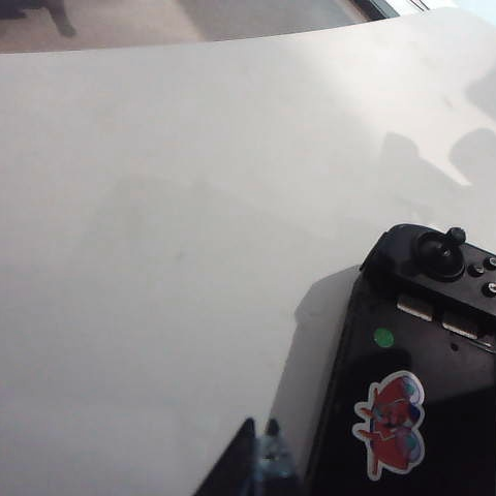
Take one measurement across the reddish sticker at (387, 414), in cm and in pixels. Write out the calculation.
Real size ~ 4.0 cm
Opposite edges: (387, 376), (389, 469)
Size in the image = sqrt((389 - 387)**2 + (469 - 376)**2) = 93 px
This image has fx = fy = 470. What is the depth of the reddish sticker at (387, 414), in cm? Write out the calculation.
Depth = focal length * real size / size in the image = 470 * 4.0 / 93 = 20.2 cm
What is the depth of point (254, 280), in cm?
26.0
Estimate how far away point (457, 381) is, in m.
0.233
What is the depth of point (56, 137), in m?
0.274
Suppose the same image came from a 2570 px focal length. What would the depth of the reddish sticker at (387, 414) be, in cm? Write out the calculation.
Depth = focal length * real size / size in the image = 2570 * 4.0 / 93 = 110.5 cm
